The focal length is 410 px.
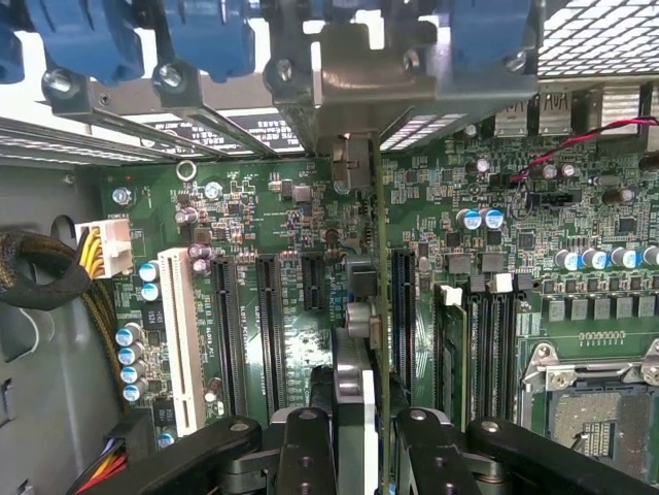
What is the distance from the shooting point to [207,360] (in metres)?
0.191

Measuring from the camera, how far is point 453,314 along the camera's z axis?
172mm

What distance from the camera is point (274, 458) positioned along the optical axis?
95 millimetres

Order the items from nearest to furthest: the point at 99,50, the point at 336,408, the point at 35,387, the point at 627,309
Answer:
the point at 99,50, the point at 336,408, the point at 35,387, the point at 627,309

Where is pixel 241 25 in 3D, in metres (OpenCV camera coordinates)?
(-0.013, -0.034, 0.061)

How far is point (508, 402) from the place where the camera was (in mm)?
192

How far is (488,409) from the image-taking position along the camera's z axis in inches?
7.60

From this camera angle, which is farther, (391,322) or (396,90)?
(391,322)

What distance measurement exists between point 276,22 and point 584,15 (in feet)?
0.227

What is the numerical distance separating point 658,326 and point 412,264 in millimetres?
123

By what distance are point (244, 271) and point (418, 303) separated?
82mm

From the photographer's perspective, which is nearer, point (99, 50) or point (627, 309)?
point (99, 50)

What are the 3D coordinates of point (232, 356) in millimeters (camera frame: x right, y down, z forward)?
(-45, 49, 191)

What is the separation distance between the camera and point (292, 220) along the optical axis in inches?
7.21

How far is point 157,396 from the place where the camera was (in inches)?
7.68

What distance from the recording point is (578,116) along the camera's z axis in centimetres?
16.1

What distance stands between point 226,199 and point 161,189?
0.029 meters

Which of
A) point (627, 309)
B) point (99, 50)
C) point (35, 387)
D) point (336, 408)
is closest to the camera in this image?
point (99, 50)

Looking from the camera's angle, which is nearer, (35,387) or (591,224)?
(35,387)

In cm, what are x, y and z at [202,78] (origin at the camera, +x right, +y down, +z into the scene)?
(-2.3, -3.1, 7.2)

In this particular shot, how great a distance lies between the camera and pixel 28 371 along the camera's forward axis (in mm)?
146

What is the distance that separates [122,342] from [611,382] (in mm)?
232

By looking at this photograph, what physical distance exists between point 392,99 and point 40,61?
0.062 metres
